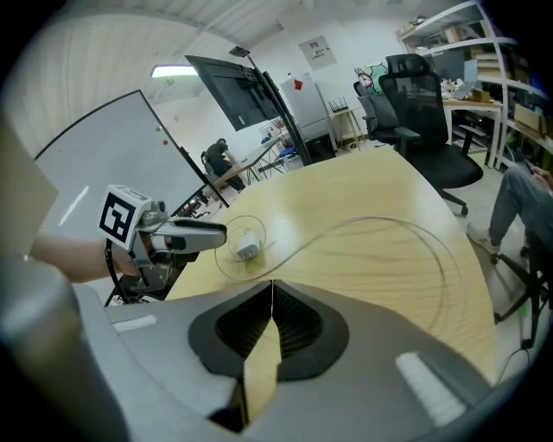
Input: The surface at [183, 243] and the surface at [214, 267]: distance?
Output: 6.1 inches
Input: how much behind the surface at [373, 300] is the surface at [157, 217]
Output: 2.5 inches
Input: Answer this for the image: the surface at [214, 267] closer to the camera than the surface at [179, 228]? Answer yes or no.
Output: no
Input: How far is the surface at [183, 243] from where the picture was taken?
Output: 6.2 inches
Input: The surface at [364, 230] — depth?
Output: 6.8 inches
Input: how far is it the surface at [382, 124] to the surface at [157, 217]
Output: 72.8 inches
